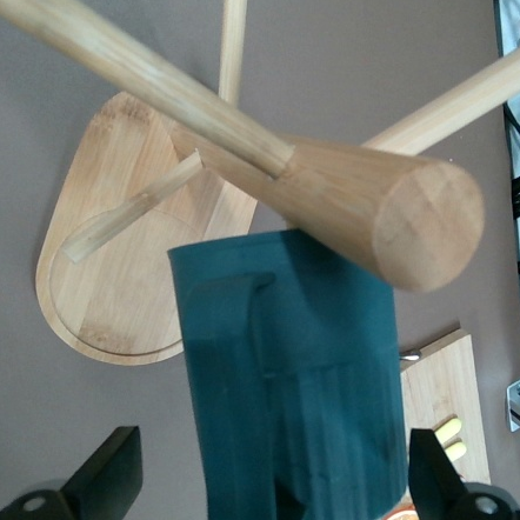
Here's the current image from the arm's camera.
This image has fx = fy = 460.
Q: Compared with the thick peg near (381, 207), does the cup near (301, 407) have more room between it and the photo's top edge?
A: Yes.
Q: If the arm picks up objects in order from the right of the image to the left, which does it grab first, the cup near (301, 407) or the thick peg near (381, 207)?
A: The thick peg.
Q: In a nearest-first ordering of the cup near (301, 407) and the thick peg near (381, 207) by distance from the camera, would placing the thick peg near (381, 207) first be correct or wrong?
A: Correct.
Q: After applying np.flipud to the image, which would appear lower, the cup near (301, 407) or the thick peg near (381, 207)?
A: The thick peg.
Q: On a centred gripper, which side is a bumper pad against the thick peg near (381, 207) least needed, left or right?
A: Left.
